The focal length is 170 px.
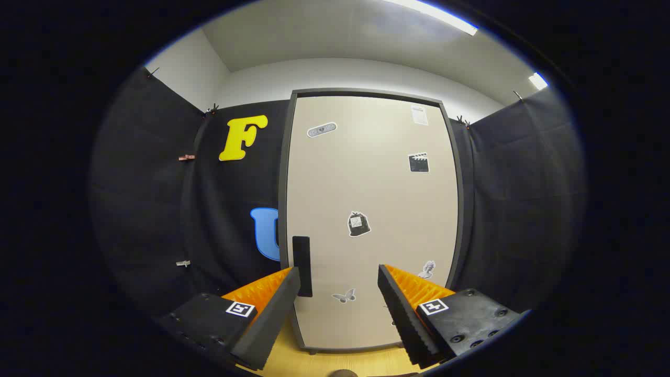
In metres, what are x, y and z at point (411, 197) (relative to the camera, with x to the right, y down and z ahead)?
(0.131, 0.005, 0.293)

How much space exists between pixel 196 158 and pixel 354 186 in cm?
98.3

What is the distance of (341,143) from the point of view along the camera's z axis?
310 millimetres

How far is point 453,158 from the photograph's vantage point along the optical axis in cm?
29.6

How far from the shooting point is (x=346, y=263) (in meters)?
0.289

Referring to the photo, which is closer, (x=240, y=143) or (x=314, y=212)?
(x=314, y=212)

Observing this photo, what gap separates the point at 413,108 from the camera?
311 mm

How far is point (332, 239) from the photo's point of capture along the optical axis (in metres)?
0.295

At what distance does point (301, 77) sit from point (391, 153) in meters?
1.095

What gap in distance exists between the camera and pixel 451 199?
11.30 inches

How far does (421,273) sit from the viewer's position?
0.278m

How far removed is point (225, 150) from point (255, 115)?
28.5 centimetres

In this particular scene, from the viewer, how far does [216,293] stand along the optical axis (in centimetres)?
62.8

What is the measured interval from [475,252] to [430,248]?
85.7cm

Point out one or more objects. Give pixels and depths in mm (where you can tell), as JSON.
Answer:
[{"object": "light wooden floor", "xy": [335, 361]}, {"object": "dark upright handle", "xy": [302, 264], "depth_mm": 294}, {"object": "shoe cabinet", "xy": [366, 209], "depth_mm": 296}]

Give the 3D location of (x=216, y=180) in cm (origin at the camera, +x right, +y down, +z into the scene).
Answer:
(-64.4, -9.1, 73.9)

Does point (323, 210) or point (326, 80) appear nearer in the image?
point (323, 210)
